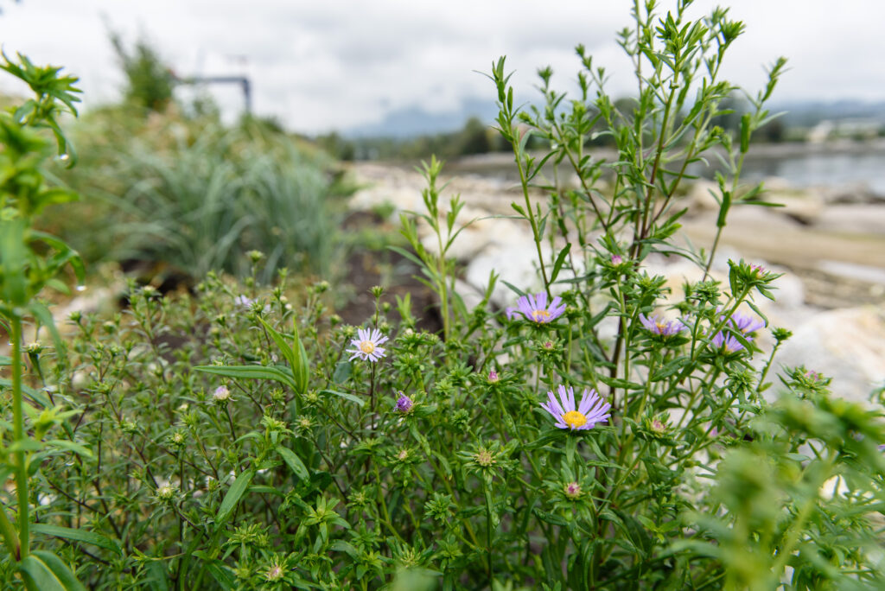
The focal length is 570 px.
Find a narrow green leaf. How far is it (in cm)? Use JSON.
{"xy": [251, 372], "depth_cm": 30.1}
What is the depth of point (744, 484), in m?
0.167
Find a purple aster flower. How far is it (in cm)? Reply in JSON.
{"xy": [577, 413], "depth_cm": 31.0}
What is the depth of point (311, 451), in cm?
34.3
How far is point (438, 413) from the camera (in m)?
0.328
